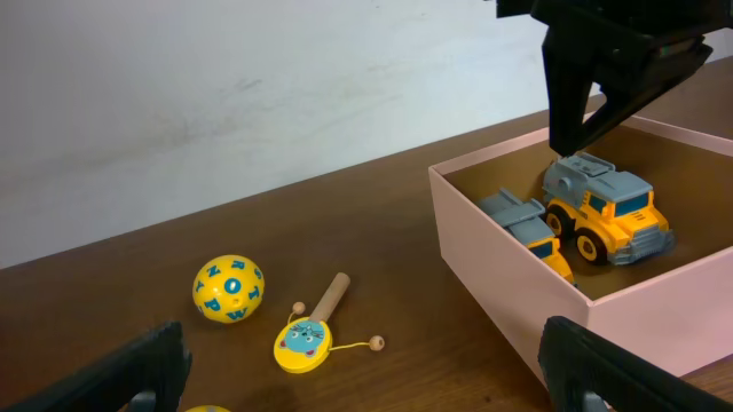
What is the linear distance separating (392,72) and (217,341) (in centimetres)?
44.4

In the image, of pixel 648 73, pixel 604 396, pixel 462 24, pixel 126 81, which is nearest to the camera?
pixel 604 396

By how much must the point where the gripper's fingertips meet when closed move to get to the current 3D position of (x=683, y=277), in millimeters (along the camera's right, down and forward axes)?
(157, 1, 87)

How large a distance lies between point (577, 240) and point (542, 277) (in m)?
0.150

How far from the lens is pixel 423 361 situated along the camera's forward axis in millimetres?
282

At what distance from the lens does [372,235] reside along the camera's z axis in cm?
44.4

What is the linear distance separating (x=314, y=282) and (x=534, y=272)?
240 mm

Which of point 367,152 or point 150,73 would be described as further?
point 367,152

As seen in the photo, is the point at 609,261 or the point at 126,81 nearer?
the point at 609,261

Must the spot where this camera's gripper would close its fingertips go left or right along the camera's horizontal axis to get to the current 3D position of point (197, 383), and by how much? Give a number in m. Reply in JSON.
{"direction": "left", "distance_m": 0.142}

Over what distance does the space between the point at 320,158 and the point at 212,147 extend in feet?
0.546

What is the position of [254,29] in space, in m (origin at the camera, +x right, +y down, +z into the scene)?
(-0.156, -0.247, 0.513)

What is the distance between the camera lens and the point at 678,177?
0.289 metres

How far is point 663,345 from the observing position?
202 mm

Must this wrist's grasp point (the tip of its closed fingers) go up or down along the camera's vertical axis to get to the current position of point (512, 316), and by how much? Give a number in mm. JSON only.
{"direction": "down", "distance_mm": 42}

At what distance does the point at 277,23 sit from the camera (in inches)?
20.29

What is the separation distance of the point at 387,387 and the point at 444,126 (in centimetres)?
46.7

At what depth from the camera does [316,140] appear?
1.962 ft

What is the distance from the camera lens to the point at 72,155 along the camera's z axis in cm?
53.6

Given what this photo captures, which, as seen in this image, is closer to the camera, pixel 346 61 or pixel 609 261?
pixel 609 261

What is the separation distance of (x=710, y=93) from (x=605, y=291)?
0.499 metres

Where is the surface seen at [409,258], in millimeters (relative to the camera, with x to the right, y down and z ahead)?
(44, 53, 391)

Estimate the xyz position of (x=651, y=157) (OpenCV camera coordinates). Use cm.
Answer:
(23.8, -4.2, 30.9)

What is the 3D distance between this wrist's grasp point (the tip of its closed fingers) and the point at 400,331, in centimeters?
22.9

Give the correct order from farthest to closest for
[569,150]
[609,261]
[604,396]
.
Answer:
1. [609,261]
2. [569,150]
3. [604,396]

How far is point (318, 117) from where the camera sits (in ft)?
1.914

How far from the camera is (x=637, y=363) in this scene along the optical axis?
0.067 metres
